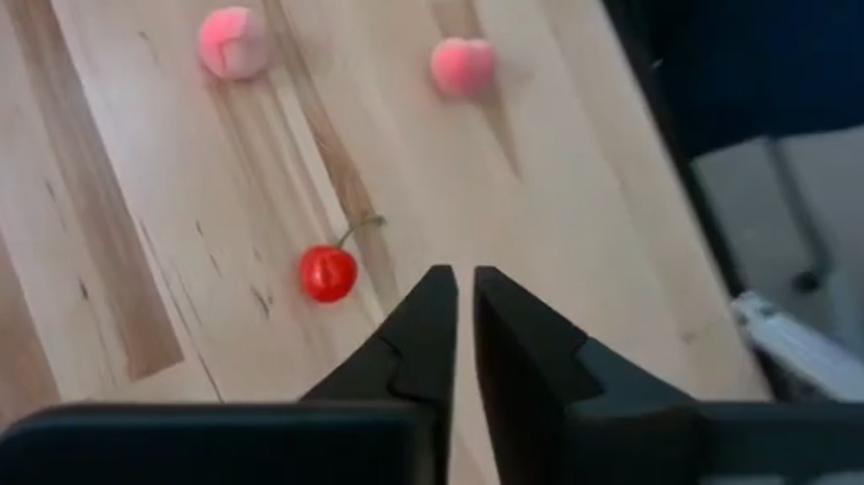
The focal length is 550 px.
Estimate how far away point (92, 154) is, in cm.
22.5
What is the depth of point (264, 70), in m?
0.27
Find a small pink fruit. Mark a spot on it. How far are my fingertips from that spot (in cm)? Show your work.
Where the fingertips would meet: pixel (473, 295), depth: about 11.0 cm
Small pink fruit: pixel (234, 49), depth: about 23.7 cm
Forward = object depth - fingertip depth = 23.7 - 11.0 = 12.7 cm
Right of the fingertips: about -9.2 cm
Down from the fingertips: about -8.4 cm
Total distance = sqrt(forward^2 + right^2 + down^2) = sqrt(12.7^2 + (-9.2)^2 + (-8.4)^2) = 17.8 cm
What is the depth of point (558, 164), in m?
0.33
